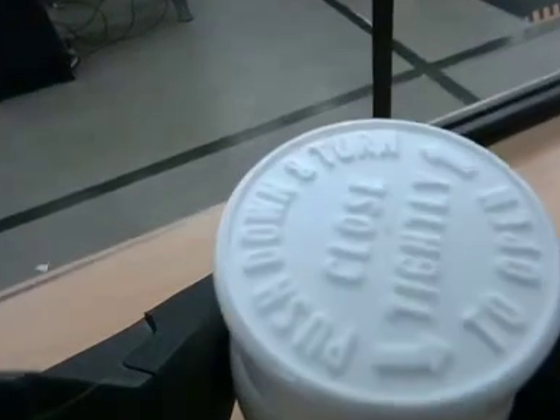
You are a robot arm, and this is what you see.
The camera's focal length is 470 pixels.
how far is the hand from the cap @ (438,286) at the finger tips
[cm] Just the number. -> 4.8
